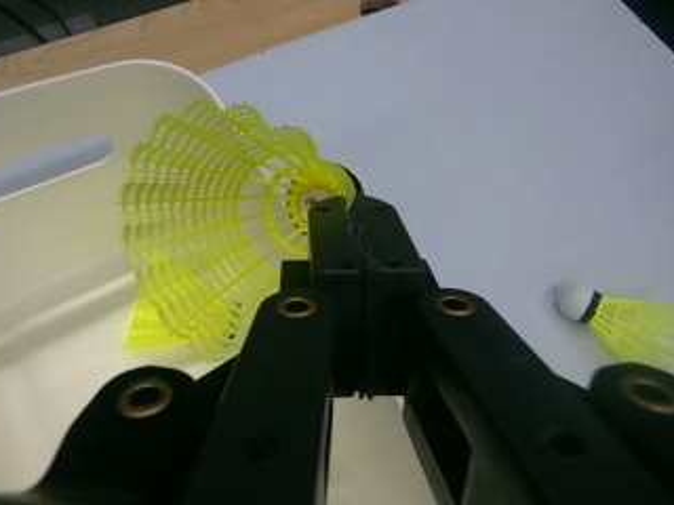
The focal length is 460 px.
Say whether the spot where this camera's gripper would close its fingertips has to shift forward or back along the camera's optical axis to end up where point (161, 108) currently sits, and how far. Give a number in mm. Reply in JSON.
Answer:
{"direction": "forward", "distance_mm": 110}

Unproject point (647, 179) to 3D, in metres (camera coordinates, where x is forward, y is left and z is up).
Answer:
(0.426, -0.282, 0.066)

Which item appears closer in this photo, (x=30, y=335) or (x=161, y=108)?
(x=161, y=108)

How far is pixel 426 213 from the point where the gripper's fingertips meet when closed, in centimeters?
27.2

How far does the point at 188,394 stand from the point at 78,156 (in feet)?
1.084

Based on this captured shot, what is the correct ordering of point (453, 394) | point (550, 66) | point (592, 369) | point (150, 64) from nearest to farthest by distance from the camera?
point (453, 394) → point (150, 64) → point (592, 369) → point (550, 66)

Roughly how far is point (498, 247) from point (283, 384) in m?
0.338

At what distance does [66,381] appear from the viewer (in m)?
0.272

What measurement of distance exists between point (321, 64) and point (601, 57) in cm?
29.4

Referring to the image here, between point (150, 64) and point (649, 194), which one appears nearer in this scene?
point (150, 64)

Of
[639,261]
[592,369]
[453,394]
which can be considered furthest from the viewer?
[639,261]

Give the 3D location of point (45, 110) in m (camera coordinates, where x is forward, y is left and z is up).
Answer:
(0.192, 0.127, 0.062)

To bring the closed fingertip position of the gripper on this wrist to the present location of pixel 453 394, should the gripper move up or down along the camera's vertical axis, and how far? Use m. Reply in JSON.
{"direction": "down", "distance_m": 0.025}

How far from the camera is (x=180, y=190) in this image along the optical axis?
0.164 m

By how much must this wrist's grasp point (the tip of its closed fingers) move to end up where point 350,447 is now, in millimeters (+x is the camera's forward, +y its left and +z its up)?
(183, -9, -129)

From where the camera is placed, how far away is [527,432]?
5.4cm

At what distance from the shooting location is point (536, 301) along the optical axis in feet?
1.178

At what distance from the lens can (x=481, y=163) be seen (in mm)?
398

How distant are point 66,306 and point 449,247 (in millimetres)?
276

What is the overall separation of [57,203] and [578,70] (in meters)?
0.475

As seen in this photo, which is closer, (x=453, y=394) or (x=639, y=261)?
(x=453, y=394)

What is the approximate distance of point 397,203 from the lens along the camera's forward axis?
36.8 cm

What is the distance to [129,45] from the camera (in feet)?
1.301

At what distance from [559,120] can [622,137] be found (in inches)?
2.53

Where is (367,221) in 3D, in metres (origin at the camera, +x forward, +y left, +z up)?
(0.112, -0.007, 0.007)

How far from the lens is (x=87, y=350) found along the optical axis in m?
0.281

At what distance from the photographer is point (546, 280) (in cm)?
36.8
